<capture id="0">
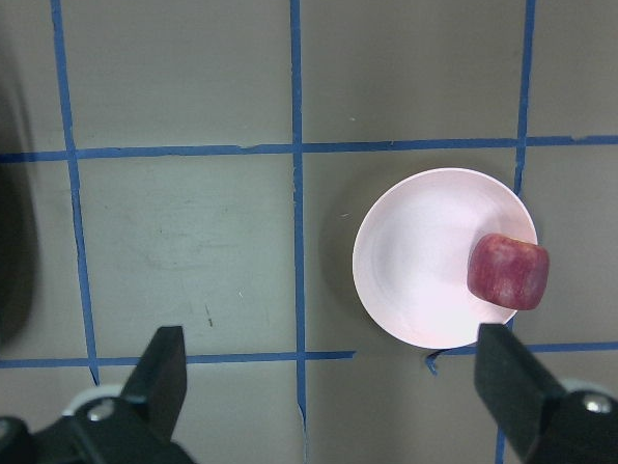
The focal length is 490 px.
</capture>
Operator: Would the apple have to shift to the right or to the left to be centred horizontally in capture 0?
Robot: left
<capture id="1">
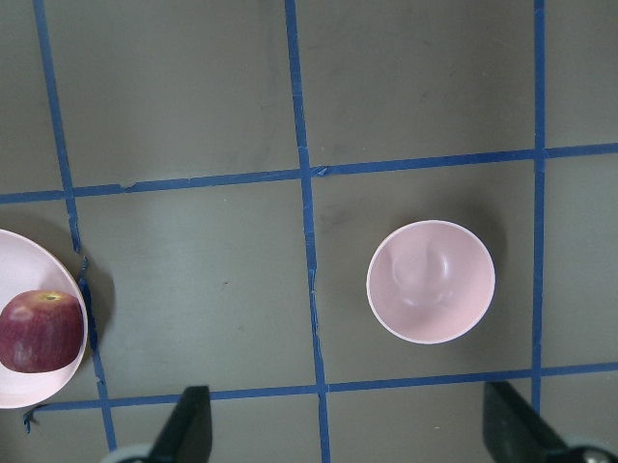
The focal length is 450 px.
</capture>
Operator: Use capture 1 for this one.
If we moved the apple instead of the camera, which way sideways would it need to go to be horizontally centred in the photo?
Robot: right
